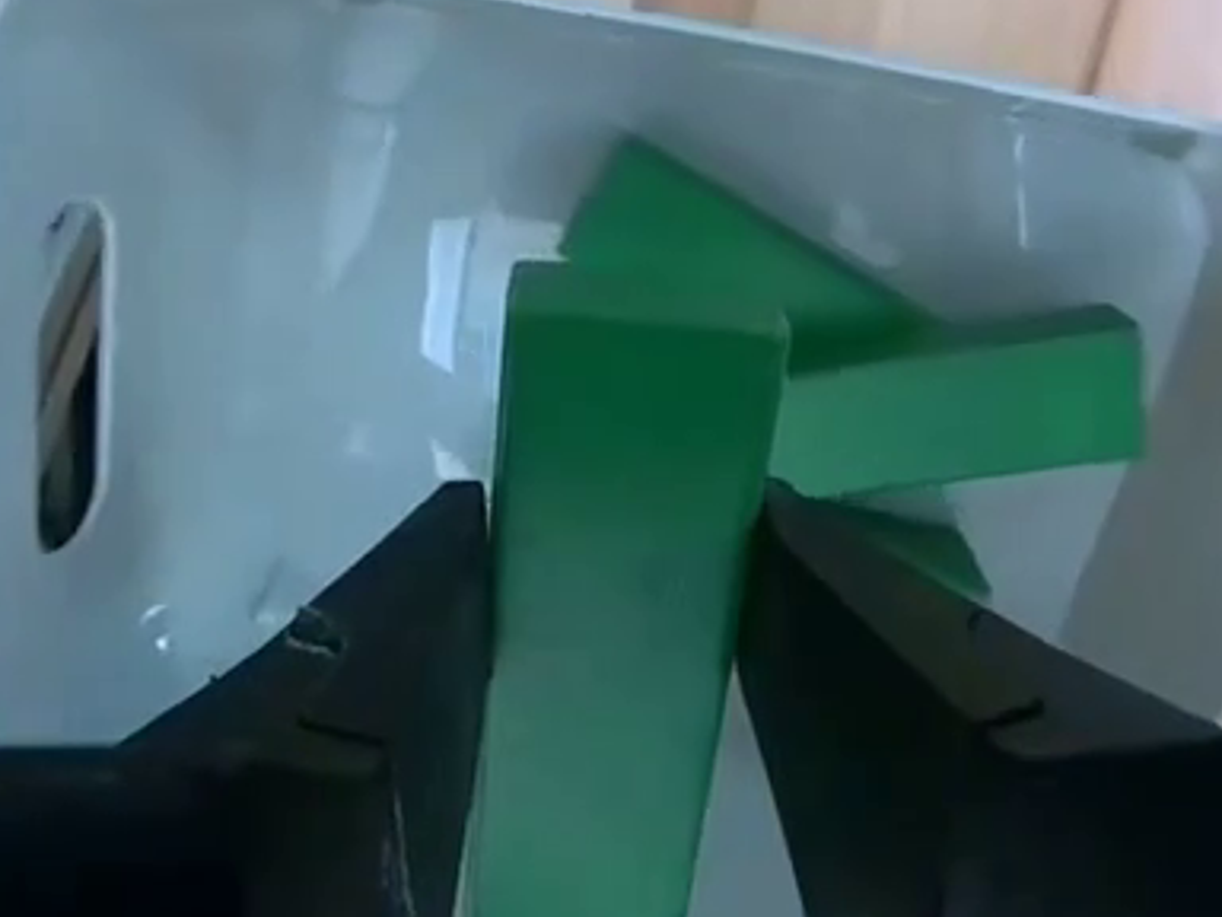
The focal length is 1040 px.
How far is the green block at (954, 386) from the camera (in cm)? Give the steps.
Real size ~ 2.6 cm
Edge pixels: (947, 325), (966, 480)
Apparent size = sqrt((966 - 947)**2 + (480 - 325)**2) = 156 px
Distance = focal length * real size / apparent size = 1040 * 2.6 / 156 = 17.3 cm
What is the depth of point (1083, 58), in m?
0.180
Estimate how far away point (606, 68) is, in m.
0.187
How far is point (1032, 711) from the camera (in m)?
0.061
